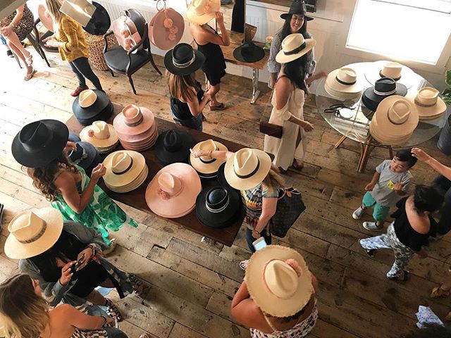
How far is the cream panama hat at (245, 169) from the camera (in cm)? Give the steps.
Endpoints: (224, 169), (270, 169)
Physical size ≈ 31.6 cm
Size in pixels = 270 − 224 = 46 px
Focal length ≈ 350 px
Distance from the camera = focal length × physical size ÷ size in pixels = 350 × 31.6 ÷ 46 = 240.4 cm
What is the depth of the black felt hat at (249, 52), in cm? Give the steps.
Endpoints: (233, 52), (265, 52)
Physical size ≈ 37.7 cm
Size in pixels = 265 − 233 = 32 px
Distance from the camera = focal length × physical size ÷ size in pixels = 350 × 37.7 ÷ 32 = 412.3 cm
